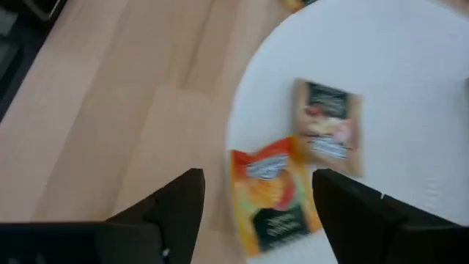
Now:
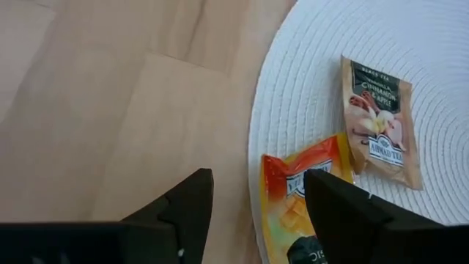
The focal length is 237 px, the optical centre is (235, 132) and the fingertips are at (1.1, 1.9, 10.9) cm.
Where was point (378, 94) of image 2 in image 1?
[328, 106]
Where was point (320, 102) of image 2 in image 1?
[278, 112]
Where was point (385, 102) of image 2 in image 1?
[333, 111]
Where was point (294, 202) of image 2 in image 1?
[258, 183]
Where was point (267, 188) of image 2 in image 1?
[235, 173]
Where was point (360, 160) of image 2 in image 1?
[305, 154]
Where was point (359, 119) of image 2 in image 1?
[309, 124]
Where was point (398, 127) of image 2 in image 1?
[345, 130]
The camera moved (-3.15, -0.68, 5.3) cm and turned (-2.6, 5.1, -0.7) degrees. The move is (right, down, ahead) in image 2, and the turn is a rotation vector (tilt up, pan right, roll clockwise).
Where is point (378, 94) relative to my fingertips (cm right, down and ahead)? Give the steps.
Same point in image 1: (328, 106)
Lens distortion: small
Without the rotation = (328, 106) rotated by (2.6, -5.1, 0.7) degrees = (305, 97)
Shift in x = 305 - 378 = -73 px
Pixels from centre = 305 - 235 = 70 px
Depth = (focal length * move right - pixels from centre * move ahead) / shift = (237 * (-3.15) - 70 * 5.3) / (-73) = (-746.55 - 371) / (-73) = -1117.55 / (-73) = 15.3 cm
Right of the camera = (x - centre x) * depth / focal length = (378 - 235) * 15.3 / 237 = 9.2 cm
Down from the camera = (y - centre y) * depth / focal length = (94 - 132) * 15.3 / 237 = -2.5 cm
Offset = (right, down, depth) - fingertips = (9.2, -2.5, 15.3) - (1.1, 1.9, 10.9) = (8.1, -4.4, 4.4) cm
Is that point where the fingertips would close? no
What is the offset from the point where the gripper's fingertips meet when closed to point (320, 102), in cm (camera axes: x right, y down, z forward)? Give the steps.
Same point in image 1: (278, 112)
Lens distortion: small
Without the rotation = (278, 112) rotated by (2.6, -5.1, 0.7) degrees = (257, 102)
Shift in x = 257 - 320 = -63 px
Pixels from centre = 257 - 235 = 22 px
Depth = (focal length * move right - pixels from centre * move ahead) / shift = (237 * (-3.15) - 22 * 5.3) / (-63) = (-746.55 - 116.6) / (-63) = -863.15 / (-63) = 13.7 cm
Right of the camera = (x - centre x) * depth / focal length = (320 - 235) * 13.7 / 237 = 4.9 cm
Down from the camera = (y - centre y) * depth / focal length = (102 - 132) * 13.7 / 237 = -1.7 cm
Offset = (right, down, depth) - fingertips = (4.9, -1.7, 13.7) - (1.1, 1.9, 10.9) = (3.8, -3.6, 2.8) cm
Is that point where the fingertips would close? no
